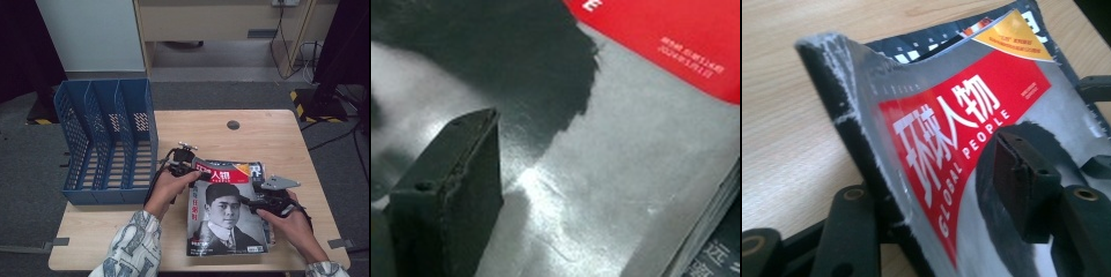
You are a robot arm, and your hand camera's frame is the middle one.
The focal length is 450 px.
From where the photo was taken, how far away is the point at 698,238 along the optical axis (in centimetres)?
8.6

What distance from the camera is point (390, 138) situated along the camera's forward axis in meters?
0.115

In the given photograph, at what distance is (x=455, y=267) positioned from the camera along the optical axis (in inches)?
2.79

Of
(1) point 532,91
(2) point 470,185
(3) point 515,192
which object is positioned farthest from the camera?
(1) point 532,91

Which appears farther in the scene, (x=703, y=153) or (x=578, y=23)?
(x=578, y=23)

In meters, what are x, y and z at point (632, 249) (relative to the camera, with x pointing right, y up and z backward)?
(0.015, -0.021, -0.087)

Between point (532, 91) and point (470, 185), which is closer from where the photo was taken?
point (470, 185)

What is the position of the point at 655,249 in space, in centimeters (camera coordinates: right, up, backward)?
(1.9, -2.1, -8.5)

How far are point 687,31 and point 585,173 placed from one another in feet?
0.187

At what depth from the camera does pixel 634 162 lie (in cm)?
9.7

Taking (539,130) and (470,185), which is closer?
(470,185)

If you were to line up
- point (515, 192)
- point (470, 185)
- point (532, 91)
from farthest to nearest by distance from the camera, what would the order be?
point (532, 91), point (515, 192), point (470, 185)

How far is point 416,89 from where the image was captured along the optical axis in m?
0.124

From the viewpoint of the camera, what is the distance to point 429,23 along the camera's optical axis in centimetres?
14.4

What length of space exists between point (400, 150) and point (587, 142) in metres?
0.046

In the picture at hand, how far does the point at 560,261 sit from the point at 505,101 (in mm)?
46

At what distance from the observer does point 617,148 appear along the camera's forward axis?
3.93 inches

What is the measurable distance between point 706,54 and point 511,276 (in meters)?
0.075

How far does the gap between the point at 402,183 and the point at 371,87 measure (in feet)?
0.214

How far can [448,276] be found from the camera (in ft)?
0.227

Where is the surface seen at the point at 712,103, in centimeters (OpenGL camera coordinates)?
(3.7, 0.8, -10.3)

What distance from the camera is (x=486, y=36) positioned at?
5.43 inches
